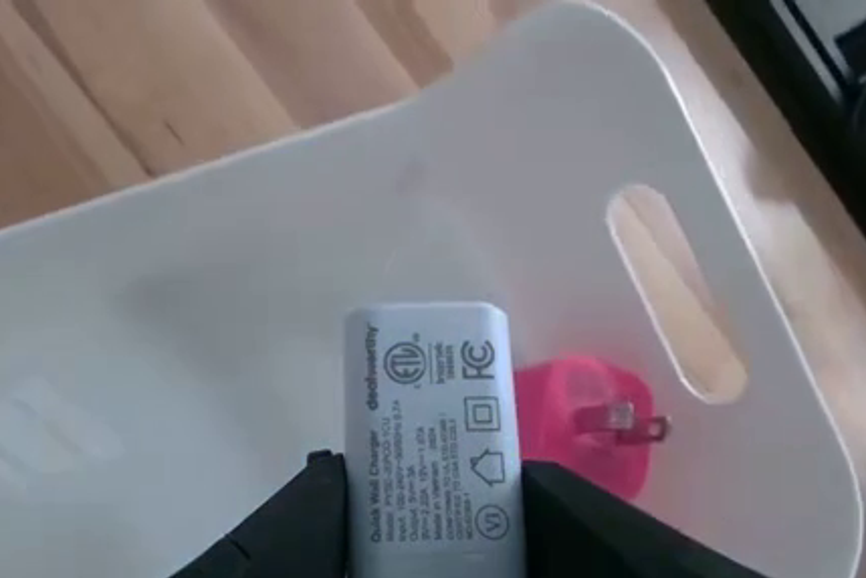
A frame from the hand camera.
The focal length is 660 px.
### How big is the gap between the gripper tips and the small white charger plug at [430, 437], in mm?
14

